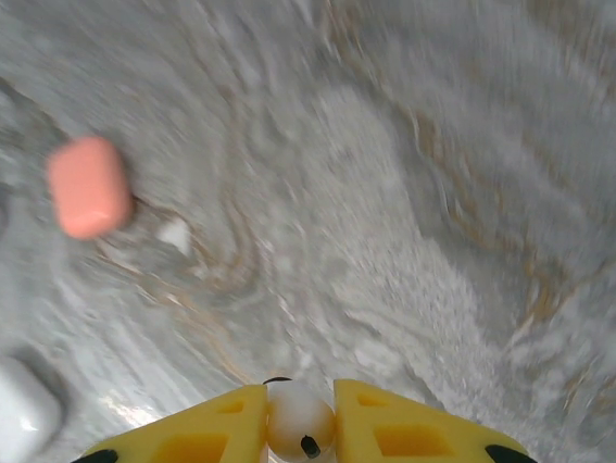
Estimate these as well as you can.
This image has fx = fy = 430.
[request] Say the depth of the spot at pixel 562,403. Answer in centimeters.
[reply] The camera is separated from the spot at pixel 562,403 by 19.6 cm.
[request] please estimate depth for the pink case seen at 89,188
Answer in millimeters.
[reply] In this image, the depth of the pink case seen at 89,188 is roughly 242 mm.
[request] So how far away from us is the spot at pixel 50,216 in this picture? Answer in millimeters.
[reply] Measured from the camera, the spot at pixel 50,216 is 268 mm away.
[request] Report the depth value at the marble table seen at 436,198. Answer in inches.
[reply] The estimated depth of the marble table seen at 436,198 from the camera is 8.8 in.
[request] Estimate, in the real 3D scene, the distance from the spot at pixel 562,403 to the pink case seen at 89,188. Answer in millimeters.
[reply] The distance from the spot at pixel 562,403 to the pink case seen at 89,188 is 270 mm.
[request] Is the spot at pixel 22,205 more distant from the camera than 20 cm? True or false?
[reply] True
